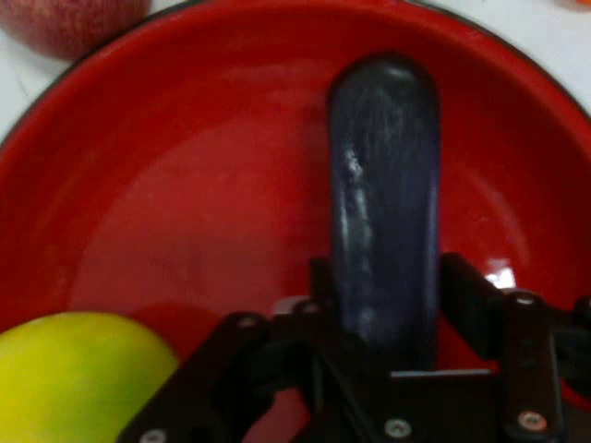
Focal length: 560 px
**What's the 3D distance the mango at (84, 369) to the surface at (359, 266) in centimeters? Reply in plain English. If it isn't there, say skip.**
Just about 9.5 centimetres.

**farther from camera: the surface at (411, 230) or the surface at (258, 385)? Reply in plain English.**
The surface at (411, 230), it's more distant.

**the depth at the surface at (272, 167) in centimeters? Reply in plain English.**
Around 22.0 centimetres.

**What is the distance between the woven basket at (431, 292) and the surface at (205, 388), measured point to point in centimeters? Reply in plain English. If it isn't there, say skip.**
skip

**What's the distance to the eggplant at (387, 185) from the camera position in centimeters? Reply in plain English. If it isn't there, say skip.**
17.2 centimetres, roughly.

